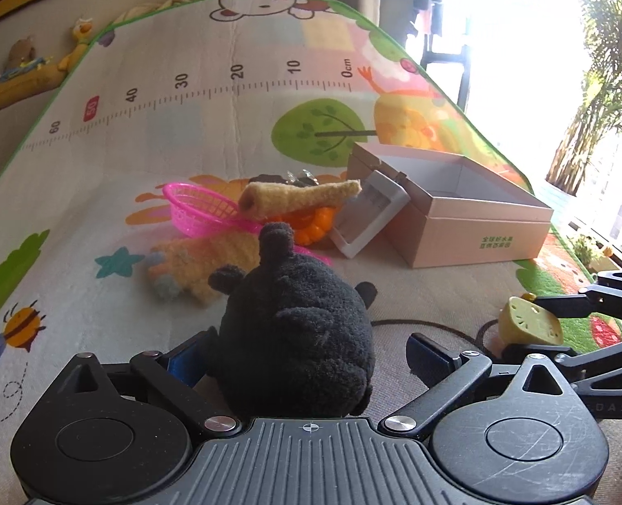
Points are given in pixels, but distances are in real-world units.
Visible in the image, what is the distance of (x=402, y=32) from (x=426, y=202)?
1.113 m

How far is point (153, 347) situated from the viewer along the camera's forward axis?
160mm

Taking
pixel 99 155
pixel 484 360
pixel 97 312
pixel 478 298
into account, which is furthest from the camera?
pixel 99 155

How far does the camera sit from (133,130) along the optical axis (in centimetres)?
43.6

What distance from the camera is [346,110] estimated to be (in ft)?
1.642

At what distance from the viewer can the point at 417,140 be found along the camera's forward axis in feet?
1.710

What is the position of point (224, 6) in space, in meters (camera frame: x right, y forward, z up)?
(-0.181, 0.466, 0.519)

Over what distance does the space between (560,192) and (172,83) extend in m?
1.862

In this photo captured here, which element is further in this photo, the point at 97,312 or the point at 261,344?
the point at 97,312

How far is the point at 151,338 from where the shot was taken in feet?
0.543

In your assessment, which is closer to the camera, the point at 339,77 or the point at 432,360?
the point at 432,360

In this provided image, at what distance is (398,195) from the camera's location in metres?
0.247

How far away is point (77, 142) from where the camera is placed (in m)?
0.422

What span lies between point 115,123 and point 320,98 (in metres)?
0.373

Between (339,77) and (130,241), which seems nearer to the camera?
(130,241)

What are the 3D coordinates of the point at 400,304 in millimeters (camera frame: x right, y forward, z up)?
(68, 222, -39)

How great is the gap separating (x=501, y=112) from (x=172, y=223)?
9.411 ft

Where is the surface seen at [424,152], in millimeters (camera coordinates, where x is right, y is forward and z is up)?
(168, 415, 148)

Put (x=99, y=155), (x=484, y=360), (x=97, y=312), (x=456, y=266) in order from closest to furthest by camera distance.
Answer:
(x=484, y=360)
(x=97, y=312)
(x=456, y=266)
(x=99, y=155)

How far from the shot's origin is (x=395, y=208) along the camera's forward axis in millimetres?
254

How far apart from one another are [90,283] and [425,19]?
261.8cm

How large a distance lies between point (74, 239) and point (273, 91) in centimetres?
38.9

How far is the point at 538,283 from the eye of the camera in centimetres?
26.2
